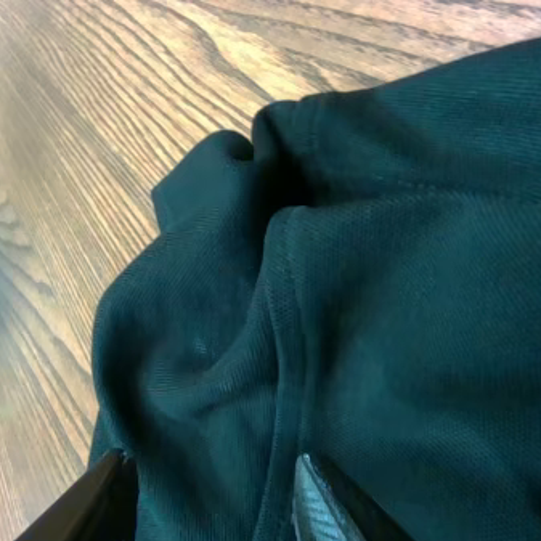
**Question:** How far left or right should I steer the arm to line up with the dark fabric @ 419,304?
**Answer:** 45 mm to the right

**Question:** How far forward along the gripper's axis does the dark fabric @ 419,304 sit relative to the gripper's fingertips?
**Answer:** ~31 mm

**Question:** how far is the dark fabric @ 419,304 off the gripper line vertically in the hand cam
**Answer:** 20 mm up

